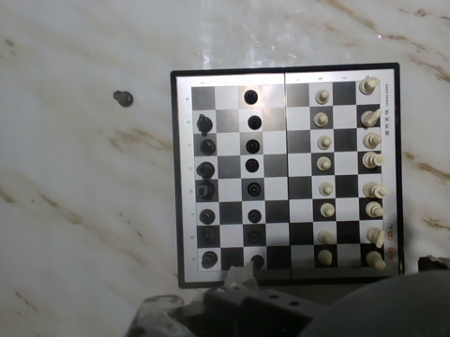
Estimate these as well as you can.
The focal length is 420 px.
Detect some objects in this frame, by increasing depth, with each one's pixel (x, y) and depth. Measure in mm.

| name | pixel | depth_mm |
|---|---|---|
| white chess piece | [367, 85] | 393 |
| white chess piece | [370, 160] | 394 |
| white chess piece | [368, 119] | 395 |
| white chess piece | [370, 140] | 399 |
| white chess piece | [322, 96] | 401 |
| white chess piece | [321, 120] | 401 |
| black chess piece | [204, 124] | 405 |
| white chess piece | [373, 209] | 405 |
| white chess piece | [372, 189] | 407 |
| white chess piece | [375, 235] | 407 |
| white chess piece | [373, 258] | 408 |
| white chess piece | [327, 210] | 408 |
| white chess piece | [325, 188] | 408 |
| black chess piece | [250, 96] | 409 |
| white chess piece | [324, 256] | 410 |
| chessboard | [292, 173] | 410 |
| black chess piece | [207, 147] | 411 |
| black chess piece | [205, 169] | 411 |
| black chess piece | [207, 216] | 412 |
| black chess piece | [210, 258] | 414 |

